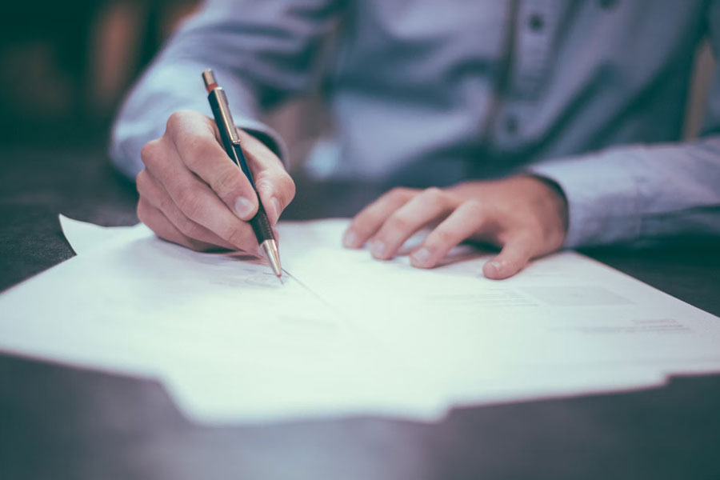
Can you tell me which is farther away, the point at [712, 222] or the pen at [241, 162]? It would be the point at [712, 222].
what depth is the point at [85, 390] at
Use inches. Its depth is about 9.5 inches.
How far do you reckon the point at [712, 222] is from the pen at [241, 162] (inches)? It comes to 13.7 inches.
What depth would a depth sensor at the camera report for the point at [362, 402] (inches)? Approximately 9.7 inches.
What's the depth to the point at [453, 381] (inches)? Looks like 10.3 inches.
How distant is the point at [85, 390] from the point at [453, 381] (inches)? Looks like 5.6 inches.
